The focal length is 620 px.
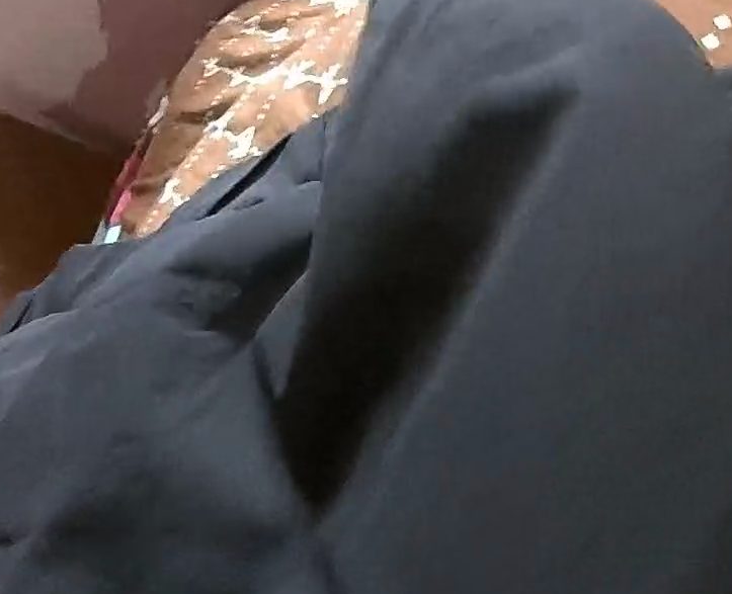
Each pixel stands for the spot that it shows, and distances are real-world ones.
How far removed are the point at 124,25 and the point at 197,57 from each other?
1.569ft

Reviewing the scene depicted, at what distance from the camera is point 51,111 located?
1322 millimetres

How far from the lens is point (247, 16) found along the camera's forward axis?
0.776 meters

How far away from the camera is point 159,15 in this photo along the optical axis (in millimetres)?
1107

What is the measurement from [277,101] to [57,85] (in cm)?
108.3

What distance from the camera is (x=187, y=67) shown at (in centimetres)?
81.3

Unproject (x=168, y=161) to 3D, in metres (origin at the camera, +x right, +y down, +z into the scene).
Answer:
(-0.259, -0.193, 0.794)

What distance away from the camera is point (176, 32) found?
44.87 inches

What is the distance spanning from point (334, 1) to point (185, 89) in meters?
0.245

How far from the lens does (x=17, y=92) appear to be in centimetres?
126.5

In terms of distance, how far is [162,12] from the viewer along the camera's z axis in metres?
1.100

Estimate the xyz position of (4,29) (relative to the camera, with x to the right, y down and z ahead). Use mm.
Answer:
(-775, -652, 1118)

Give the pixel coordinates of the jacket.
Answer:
[522, 440]

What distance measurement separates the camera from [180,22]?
1121 mm
